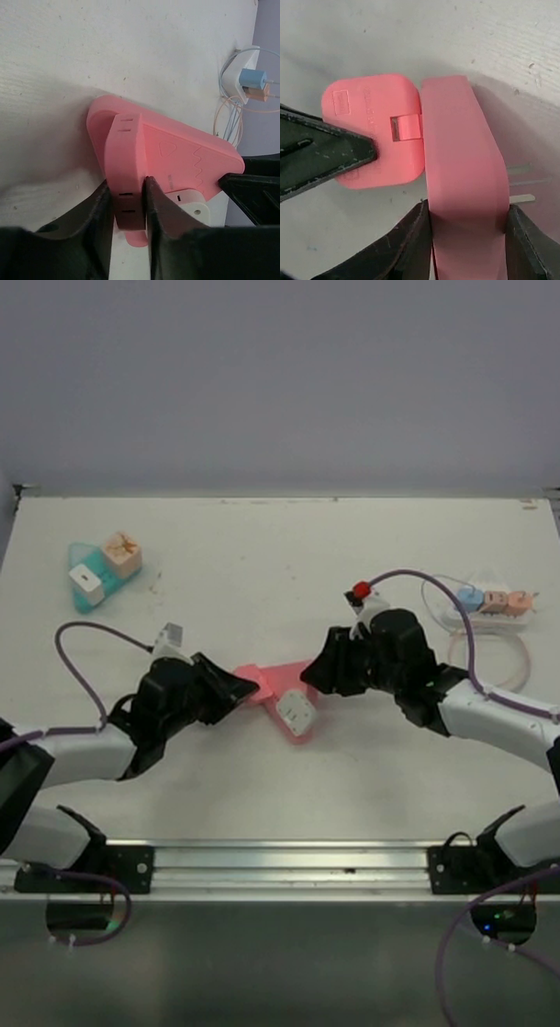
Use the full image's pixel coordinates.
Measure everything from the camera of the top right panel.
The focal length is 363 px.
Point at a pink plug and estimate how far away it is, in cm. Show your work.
Pixel: (369, 132)
Opposite edges: (367, 76), (380, 185)
Size in the image = √((380 − 367)² + (185 − 76)²) = 110 px
Real size ≈ 6.4 cm
Distance = focal length × real size / size in the image = 363 × 6.4 / 110 = 21.1 cm
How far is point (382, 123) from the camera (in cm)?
20.9
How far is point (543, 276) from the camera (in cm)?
7.7
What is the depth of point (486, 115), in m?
0.242
